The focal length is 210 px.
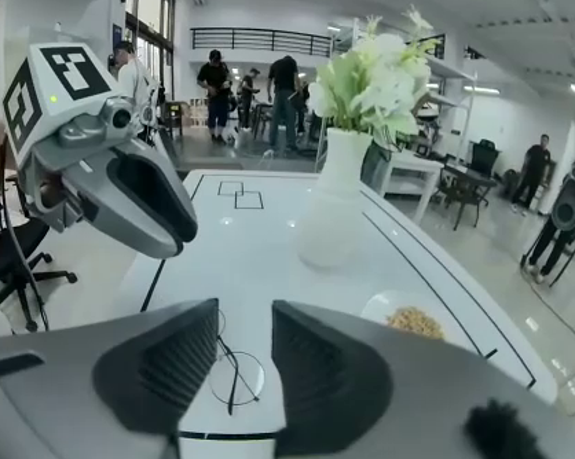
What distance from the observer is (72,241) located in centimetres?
109.3

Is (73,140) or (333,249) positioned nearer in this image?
(73,140)

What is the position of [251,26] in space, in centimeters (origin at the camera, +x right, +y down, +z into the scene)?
(-59.5, -425.1, 305.9)

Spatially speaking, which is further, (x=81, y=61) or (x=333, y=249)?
(x=333, y=249)

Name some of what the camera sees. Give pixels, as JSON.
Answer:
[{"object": "glasses", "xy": [238, 377]}]

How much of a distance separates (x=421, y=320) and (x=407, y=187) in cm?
316.0

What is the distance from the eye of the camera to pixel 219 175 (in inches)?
24.54

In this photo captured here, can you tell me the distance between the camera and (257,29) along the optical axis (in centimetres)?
313.0

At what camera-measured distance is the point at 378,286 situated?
0.323 m

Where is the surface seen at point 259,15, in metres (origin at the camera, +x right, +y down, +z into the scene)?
(-0.392, -4.425, 2.919)

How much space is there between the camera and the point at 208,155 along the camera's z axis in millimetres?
2707

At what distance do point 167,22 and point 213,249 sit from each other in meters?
6.044

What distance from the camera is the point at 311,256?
32.8 centimetres

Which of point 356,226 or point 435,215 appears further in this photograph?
point 435,215

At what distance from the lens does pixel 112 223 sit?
112 millimetres

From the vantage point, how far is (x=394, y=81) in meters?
0.160

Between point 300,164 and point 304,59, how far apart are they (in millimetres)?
2858

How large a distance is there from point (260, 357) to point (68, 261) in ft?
5.368
